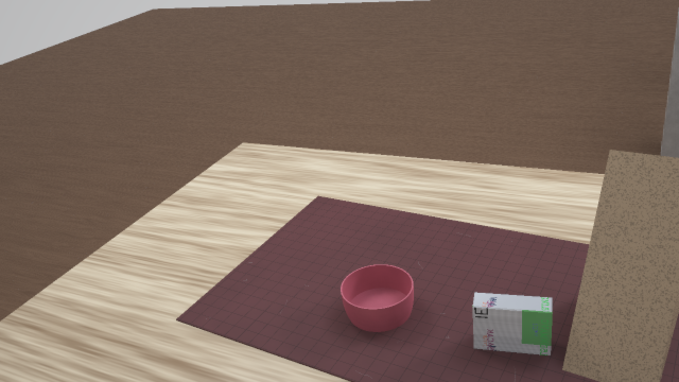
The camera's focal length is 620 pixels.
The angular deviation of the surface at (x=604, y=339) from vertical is 39 deg.
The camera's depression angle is 28 deg.
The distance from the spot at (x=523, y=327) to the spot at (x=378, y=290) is 16 cm.
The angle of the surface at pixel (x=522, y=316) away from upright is 1 deg.
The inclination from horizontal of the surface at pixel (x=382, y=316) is 87 deg.
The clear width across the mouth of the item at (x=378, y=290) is 7 cm.
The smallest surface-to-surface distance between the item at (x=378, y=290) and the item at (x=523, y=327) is 6 cm.
